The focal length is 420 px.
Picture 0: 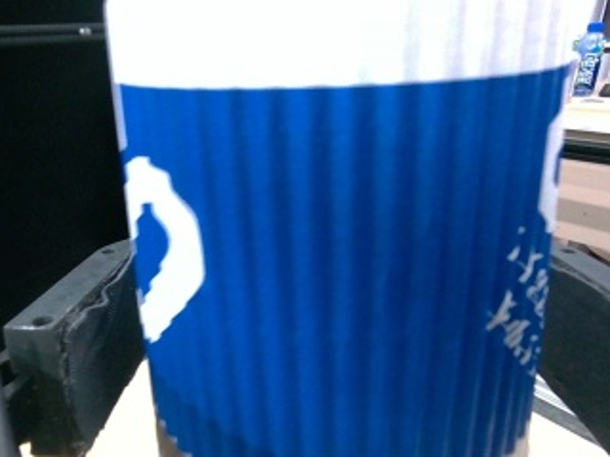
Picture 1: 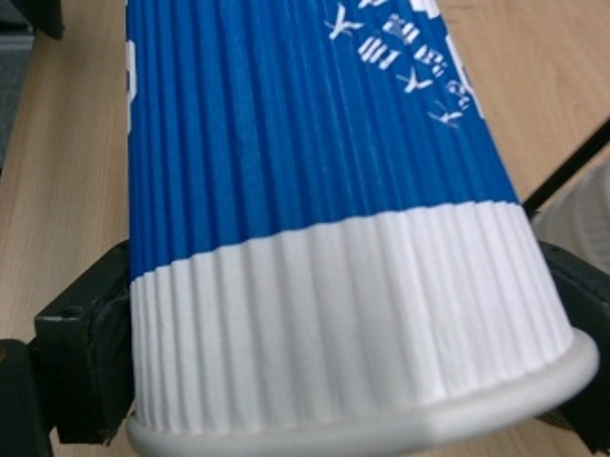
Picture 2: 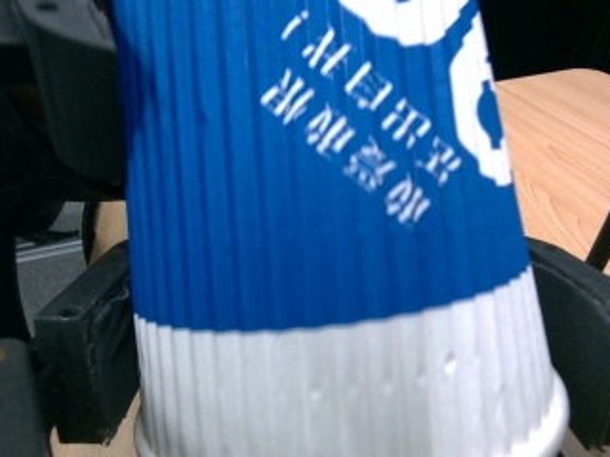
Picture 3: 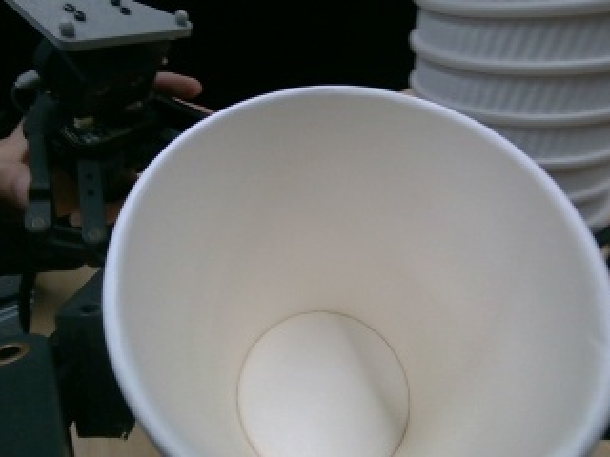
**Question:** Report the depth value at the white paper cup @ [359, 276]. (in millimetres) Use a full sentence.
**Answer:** The scene depth at the white paper cup @ [359, 276] is 114 mm.

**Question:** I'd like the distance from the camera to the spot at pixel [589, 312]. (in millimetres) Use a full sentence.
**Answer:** From the look of it, the spot at pixel [589, 312] is 64 mm from the camera.

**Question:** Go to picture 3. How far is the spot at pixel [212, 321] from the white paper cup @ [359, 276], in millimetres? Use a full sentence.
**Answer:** The vector from the spot at pixel [212, 321] to the white paper cup @ [359, 276] has a length of 42 mm.

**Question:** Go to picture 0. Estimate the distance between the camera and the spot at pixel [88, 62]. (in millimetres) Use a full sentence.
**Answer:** The scene depth at the spot at pixel [88, 62] is 1029 mm.

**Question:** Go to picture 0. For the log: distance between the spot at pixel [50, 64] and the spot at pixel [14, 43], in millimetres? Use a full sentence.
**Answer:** As the crow flies, the spot at pixel [50, 64] to the spot at pixel [14, 43] is 80 mm.

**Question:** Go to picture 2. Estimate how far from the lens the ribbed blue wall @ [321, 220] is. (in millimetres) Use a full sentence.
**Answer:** From where the picture was taken, the ribbed blue wall @ [321, 220] is about 44 mm away.

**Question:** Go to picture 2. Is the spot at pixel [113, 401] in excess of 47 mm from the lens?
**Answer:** yes

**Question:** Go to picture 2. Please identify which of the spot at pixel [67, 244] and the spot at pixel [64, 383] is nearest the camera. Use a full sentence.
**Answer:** Weighing the spot at pixel [67, 244] against the spot at pixel [64, 383] for camera distance, the nearer is the spot at pixel [64, 383].

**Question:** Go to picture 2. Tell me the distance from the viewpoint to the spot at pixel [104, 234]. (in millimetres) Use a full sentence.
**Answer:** The distance between the lens and the spot at pixel [104, 234] is 331 mm.

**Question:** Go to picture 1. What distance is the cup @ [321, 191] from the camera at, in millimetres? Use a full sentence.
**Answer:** The picture puts the cup @ [321, 191] at a depth of 55 mm.

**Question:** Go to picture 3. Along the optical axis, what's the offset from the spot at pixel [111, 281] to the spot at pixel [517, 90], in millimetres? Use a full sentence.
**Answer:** From the camera, the spot at pixel [517, 90] is more distant than the spot at pixel [111, 281] by 62 mm.

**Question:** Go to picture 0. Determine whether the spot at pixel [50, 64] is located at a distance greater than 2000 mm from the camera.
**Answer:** no

